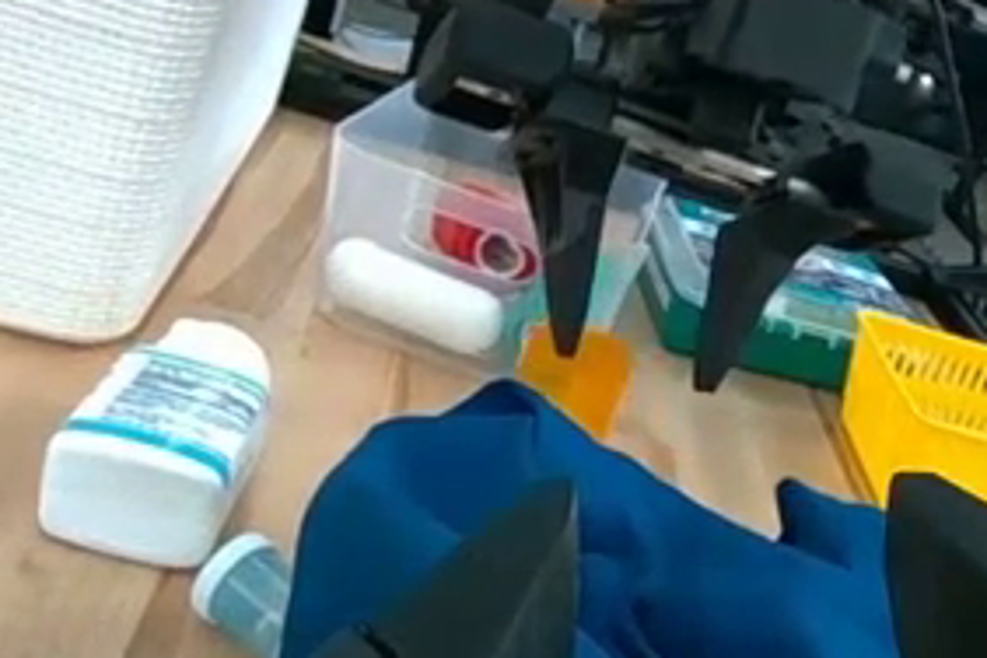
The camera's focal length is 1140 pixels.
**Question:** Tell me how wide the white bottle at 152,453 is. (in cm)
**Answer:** 4.9

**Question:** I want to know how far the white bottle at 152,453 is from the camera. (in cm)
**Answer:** 31.3

